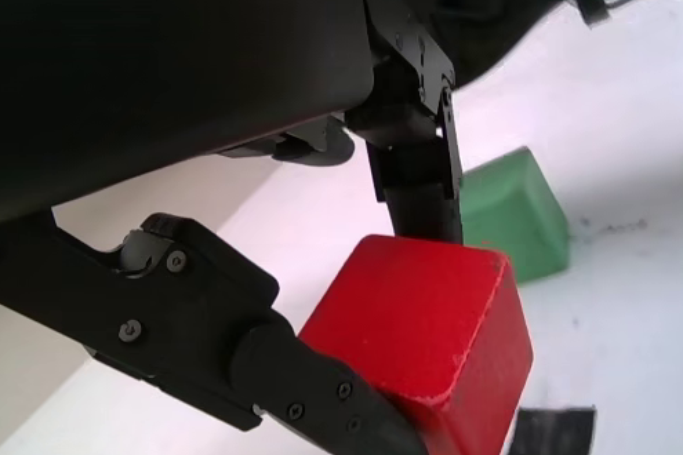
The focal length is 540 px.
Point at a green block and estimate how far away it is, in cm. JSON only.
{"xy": [512, 214], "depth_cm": 24.7}
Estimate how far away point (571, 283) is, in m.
0.246
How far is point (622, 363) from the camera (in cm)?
19.6
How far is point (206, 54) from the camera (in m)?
0.061
